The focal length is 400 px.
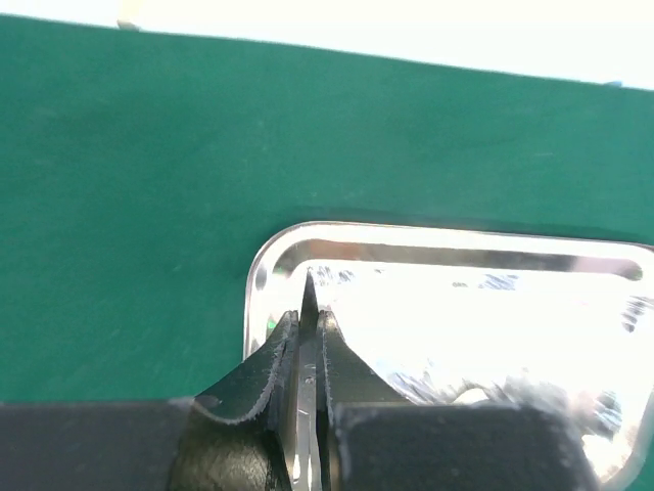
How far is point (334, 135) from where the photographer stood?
0.640ft

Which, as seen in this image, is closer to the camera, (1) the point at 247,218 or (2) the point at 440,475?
(2) the point at 440,475

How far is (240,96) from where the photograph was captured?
7.31 inches

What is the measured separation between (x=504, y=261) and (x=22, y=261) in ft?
0.805

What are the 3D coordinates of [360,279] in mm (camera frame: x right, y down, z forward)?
(14, 16, 211)

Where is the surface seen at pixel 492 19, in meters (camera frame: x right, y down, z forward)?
(0.078, -0.112, 0.193)

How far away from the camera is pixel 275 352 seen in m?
0.100

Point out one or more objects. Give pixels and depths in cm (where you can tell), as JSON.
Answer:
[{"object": "slim instrument", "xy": [308, 297]}, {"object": "tray", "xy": [409, 240], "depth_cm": 21.0}]

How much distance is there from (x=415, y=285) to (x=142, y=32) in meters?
0.179

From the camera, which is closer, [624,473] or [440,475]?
[440,475]

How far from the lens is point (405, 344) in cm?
22.3

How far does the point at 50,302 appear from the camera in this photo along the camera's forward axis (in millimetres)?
193

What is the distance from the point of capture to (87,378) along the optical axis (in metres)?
0.204

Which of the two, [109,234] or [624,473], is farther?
[624,473]

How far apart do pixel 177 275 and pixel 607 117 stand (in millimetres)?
242

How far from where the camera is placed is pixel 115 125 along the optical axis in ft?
0.594

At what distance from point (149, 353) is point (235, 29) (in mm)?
164

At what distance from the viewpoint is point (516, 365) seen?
0.236 meters
